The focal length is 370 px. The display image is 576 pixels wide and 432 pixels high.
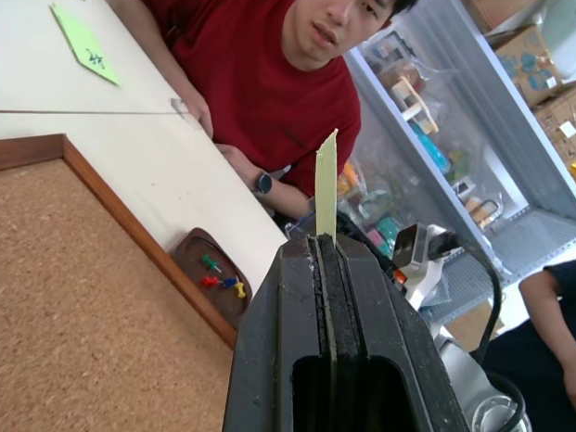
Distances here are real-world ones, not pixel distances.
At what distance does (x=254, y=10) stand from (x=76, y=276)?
25.57 inches

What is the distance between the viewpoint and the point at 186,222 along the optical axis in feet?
1.250

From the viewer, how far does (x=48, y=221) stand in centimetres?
20.3

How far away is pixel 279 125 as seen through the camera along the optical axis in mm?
785

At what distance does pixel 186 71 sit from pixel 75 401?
694 millimetres

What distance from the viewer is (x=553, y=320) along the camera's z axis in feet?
2.894

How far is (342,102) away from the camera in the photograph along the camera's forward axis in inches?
32.49

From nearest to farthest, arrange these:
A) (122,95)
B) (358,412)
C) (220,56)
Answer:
1. (358,412)
2. (122,95)
3. (220,56)

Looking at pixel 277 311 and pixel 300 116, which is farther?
pixel 300 116

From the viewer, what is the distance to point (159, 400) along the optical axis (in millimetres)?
195

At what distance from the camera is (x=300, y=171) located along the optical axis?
2.910 feet

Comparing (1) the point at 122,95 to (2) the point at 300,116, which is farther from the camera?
(2) the point at 300,116

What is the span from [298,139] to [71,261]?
667 mm

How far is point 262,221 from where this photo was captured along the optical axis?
63.4 cm

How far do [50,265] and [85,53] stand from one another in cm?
31.2

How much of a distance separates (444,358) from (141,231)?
0.250 metres

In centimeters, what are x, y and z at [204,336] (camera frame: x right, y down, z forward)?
(-6.1, 8.7, 26.3)

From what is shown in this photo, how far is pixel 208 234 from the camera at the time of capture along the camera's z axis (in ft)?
1.234

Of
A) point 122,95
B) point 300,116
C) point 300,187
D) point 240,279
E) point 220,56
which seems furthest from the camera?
point 300,187

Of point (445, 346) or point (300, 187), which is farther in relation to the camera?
point (300, 187)

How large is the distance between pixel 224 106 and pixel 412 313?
728 mm

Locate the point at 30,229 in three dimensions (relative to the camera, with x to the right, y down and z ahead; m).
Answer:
(-0.136, 0.007, 0.189)

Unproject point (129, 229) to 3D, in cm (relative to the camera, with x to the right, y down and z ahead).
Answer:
(-11.4, 1.0, 26.0)
